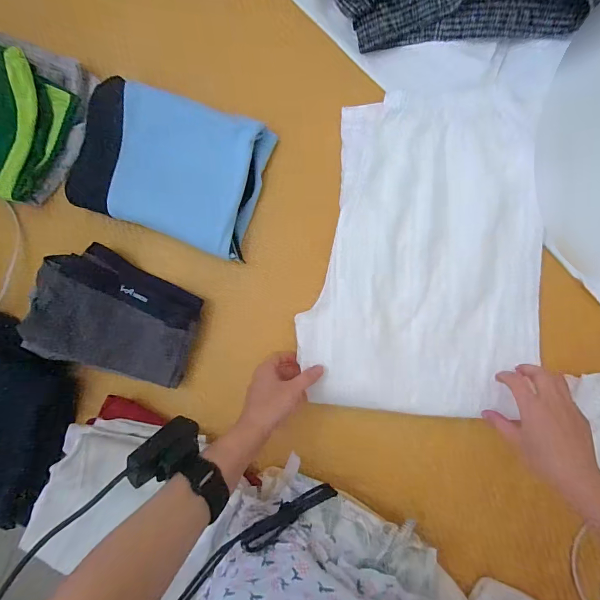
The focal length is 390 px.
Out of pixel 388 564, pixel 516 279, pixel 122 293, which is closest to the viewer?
pixel 388 564

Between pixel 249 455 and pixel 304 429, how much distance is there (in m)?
0.163

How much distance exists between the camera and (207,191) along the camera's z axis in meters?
0.527

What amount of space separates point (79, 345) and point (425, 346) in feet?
1.502

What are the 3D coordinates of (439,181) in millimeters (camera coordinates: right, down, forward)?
(175, -149, 488)

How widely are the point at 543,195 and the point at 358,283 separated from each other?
24.5 cm

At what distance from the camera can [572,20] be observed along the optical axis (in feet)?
1.425

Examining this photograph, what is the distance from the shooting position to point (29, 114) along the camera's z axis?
0.539 meters

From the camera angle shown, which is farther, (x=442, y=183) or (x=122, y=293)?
(x=122, y=293)

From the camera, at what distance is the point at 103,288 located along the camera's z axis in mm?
533

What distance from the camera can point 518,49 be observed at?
1.582 ft

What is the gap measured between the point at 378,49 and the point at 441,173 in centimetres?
19.5

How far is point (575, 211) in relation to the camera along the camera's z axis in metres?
0.477

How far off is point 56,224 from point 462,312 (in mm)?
585

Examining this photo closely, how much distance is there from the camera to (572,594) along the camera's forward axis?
48.9 centimetres

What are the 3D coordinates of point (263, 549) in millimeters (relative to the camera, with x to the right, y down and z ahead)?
(-43, 287, 449)

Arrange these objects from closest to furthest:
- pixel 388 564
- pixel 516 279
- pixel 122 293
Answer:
pixel 388 564, pixel 516 279, pixel 122 293

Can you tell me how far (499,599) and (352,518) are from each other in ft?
0.712

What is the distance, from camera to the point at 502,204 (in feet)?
1.571

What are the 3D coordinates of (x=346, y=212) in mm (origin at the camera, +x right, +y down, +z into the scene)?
(59, -112, 498)

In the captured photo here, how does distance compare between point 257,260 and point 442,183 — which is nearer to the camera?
point 442,183

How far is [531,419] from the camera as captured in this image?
0.396m

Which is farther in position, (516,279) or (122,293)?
(122,293)
